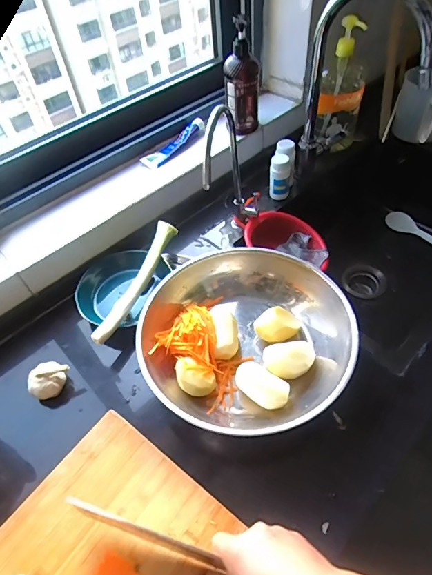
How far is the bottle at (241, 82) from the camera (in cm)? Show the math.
Endpoints: (240, 14), (240, 135)
True size ≈ 25.2 cm
Size in pixels = 135 - 14 = 121 px
Focal length ≈ 390 px
Depth = focal length * true size / size in pixels = 390 * 25.2 / 121 = 81.2 cm
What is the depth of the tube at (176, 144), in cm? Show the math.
Endpoints: (143, 166), (203, 122)
True size ≈ 15.9 cm
Size in pixels = sqrt((203 - 143)^2 + (166 - 122)^2) = 74 px
Depth = focal length * true size / size in pixels = 390 * 15.9 / 74 = 83.8 cm
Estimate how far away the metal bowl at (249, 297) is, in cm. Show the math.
Endpoints: (135, 341), (358, 341)
True size ≈ 34.2 cm
Size in pixels = 358 - 135 = 223 px
Depth = focal length * true size / size in pixels = 390 * 34.2 / 223 = 59.8 cm
